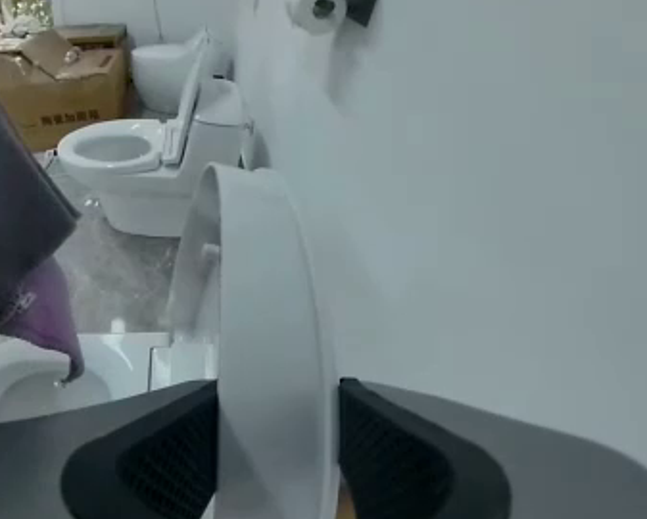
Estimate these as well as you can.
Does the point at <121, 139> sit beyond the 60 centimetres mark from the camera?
Yes.

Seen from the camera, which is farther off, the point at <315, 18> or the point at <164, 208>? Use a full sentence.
Measured from the camera, the farther of the point at <315, 18> and the point at <164, 208> is the point at <164, 208>.

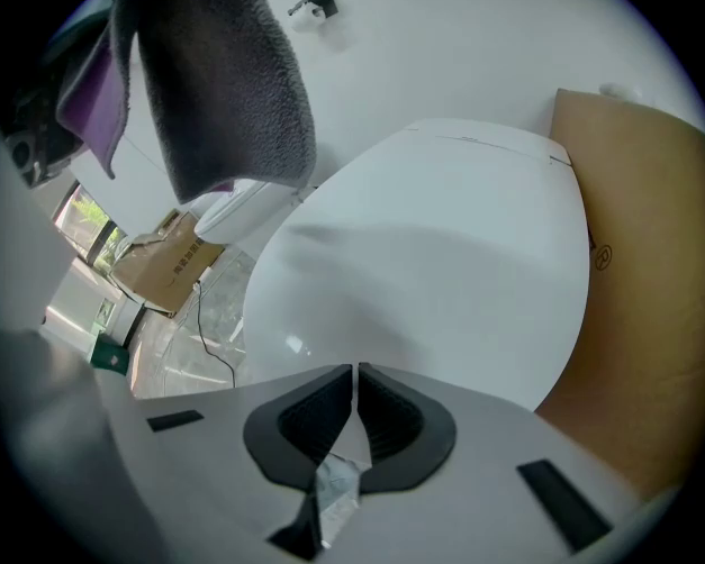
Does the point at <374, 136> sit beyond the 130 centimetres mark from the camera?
No.

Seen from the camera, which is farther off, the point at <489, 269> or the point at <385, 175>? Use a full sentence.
Measured from the camera, the farther of the point at <489, 269> and the point at <385, 175> is the point at <385, 175>.

